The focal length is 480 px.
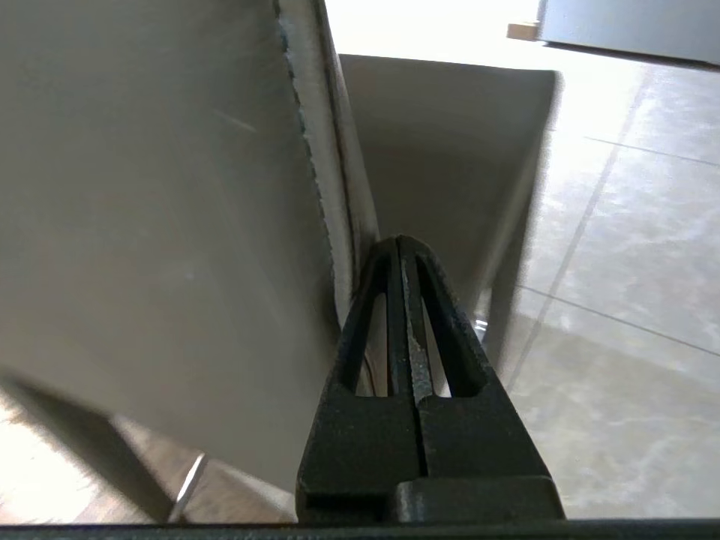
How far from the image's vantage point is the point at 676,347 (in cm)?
91.1

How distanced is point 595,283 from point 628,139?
1.931 ft

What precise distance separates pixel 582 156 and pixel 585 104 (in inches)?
11.24

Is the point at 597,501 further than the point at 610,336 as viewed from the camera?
No

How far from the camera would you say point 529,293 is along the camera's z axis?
3.349 ft

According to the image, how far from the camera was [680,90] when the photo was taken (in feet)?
5.032

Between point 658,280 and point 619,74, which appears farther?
point 619,74

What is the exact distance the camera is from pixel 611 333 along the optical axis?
0.941 metres

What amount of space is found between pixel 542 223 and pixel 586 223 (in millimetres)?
104

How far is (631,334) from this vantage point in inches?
36.83

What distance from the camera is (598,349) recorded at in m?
0.916

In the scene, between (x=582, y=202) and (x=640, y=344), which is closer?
(x=640, y=344)

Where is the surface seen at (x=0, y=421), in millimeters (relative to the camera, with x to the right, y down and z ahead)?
(-666, 280, 882)

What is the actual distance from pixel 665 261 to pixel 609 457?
50.2cm

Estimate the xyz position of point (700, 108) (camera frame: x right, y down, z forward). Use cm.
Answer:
(102.5, -48.7, 146.1)

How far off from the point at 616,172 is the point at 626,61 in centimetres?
66.4

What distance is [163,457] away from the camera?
830 mm

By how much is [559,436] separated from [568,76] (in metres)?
1.292

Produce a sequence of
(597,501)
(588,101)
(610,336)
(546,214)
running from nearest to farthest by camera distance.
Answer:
1. (597,501)
2. (610,336)
3. (546,214)
4. (588,101)

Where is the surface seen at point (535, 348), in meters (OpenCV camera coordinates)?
(0.334, 0.150, 0.926)

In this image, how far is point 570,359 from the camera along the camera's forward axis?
0.906m

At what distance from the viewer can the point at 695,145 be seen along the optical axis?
1.336 metres

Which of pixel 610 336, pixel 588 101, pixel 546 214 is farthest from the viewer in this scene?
pixel 588 101
